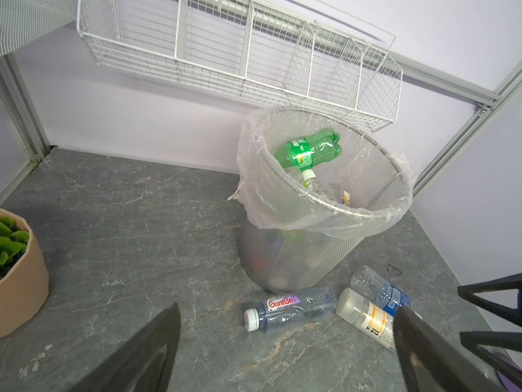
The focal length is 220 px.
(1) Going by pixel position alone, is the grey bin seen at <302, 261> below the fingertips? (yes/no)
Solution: no
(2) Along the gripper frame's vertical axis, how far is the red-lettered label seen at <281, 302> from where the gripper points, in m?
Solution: 0.26 down
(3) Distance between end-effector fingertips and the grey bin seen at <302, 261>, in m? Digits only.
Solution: 0.29
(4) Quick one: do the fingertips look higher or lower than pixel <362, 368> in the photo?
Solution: higher
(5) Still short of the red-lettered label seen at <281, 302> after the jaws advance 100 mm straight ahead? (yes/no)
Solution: yes
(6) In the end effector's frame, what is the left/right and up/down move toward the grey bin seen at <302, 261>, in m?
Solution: 0.04 right, 0.17 down
